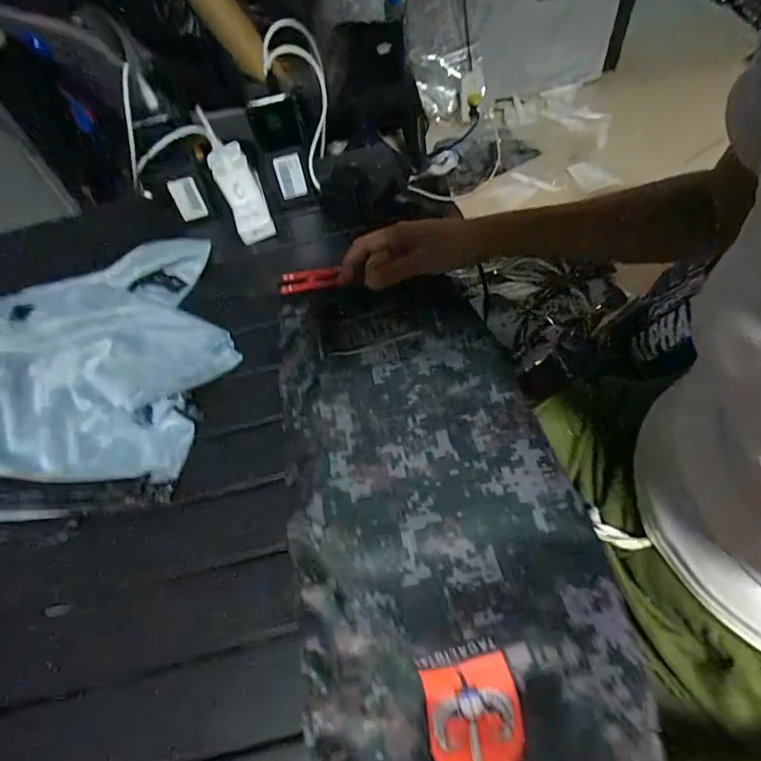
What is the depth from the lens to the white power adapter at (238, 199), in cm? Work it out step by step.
Opposite edges: (221, 143), (264, 240)
True size across the view ≈ 12.7 cm
Size in the image = √((264 - 221)² + (240 - 143)²) = 106 px
Focal length ≈ 460 px
Depth = focal length × true size / size in the image = 460 × 12.7 / 106 = 55.1 cm
